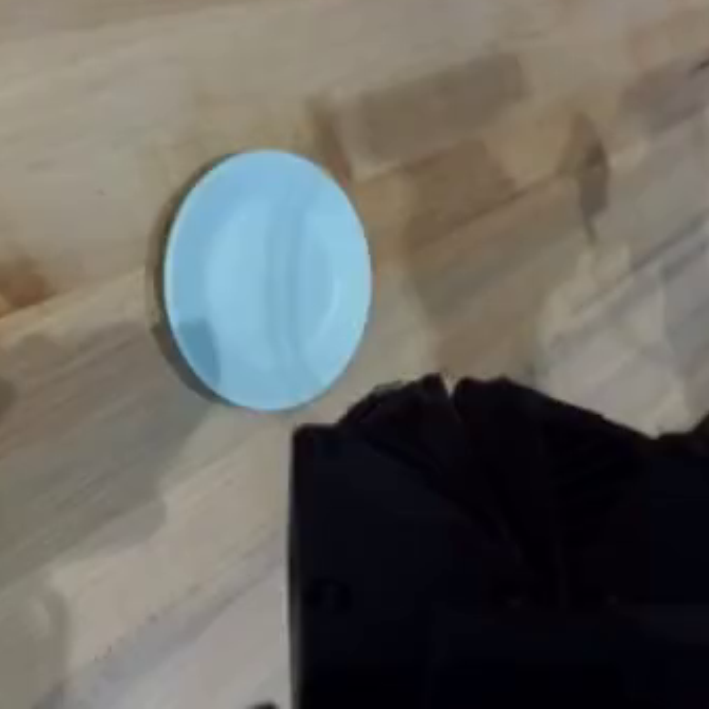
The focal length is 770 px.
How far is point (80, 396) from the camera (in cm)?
29.3
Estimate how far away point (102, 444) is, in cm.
29.9
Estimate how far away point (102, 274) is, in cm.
29.7
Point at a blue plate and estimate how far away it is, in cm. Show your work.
Position in the image: (268, 274)
Edges: (268, 150), (268, 409)
Span in the image = 409 − 150 = 259 px
Physical span ≈ 11.4 cm
Distance from the camera = focal length × physical span / span in the image = 770 × 11.4 / 259 = 33.9 cm
